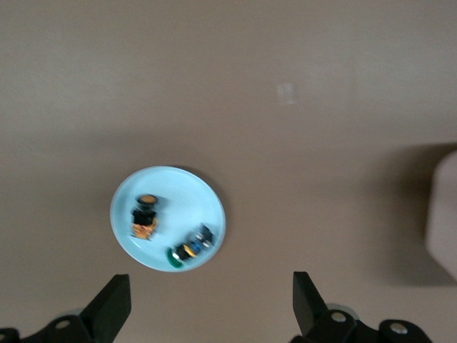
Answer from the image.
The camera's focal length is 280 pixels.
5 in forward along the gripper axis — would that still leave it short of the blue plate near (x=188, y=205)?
yes
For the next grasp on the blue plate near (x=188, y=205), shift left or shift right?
left
